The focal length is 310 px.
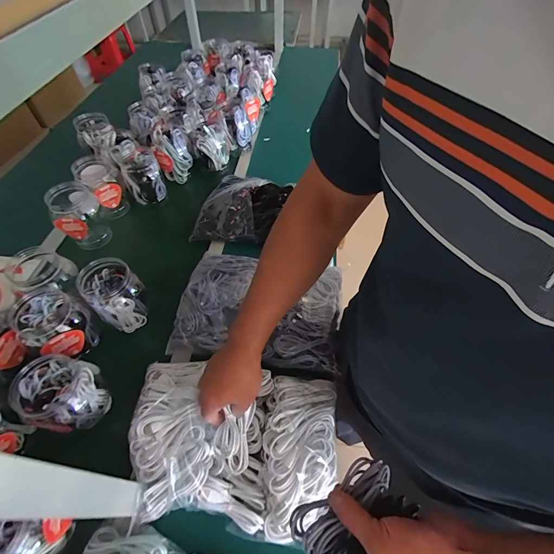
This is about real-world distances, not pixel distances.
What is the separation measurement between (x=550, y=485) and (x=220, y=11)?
2886 millimetres

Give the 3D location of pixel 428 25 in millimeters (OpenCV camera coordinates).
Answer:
(86, -143, 179)

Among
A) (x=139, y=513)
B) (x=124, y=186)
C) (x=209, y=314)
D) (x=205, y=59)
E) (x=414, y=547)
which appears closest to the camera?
(x=414, y=547)

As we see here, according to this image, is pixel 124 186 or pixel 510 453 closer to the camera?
pixel 510 453

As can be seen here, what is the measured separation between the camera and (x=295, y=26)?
1.76m

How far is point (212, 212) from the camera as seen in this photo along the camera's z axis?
0.81 meters

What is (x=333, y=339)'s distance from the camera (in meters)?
0.60

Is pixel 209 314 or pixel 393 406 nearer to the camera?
pixel 393 406

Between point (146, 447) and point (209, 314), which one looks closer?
point (146, 447)

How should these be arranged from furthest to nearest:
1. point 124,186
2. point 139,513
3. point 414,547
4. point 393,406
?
point 124,186 → point 139,513 → point 393,406 → point 414,547

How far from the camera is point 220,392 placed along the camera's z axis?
44.4 centimetres

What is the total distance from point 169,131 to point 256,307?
2.373ft

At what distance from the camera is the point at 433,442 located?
299 millimetres

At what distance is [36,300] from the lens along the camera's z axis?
0.58 m

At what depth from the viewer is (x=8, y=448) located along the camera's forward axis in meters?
0.49

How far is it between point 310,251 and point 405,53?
24.3 centimetres

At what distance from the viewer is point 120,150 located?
87.0 centimetres

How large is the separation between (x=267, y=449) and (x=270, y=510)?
8.3 cm

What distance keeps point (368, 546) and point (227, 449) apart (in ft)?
0.89

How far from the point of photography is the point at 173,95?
3.597ft

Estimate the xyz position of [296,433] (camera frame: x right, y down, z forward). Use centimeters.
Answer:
(3.1, 25.4, 50.8)

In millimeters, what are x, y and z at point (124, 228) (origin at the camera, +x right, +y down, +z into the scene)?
(-435, -139, 897)

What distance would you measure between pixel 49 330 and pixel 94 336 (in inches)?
4.54
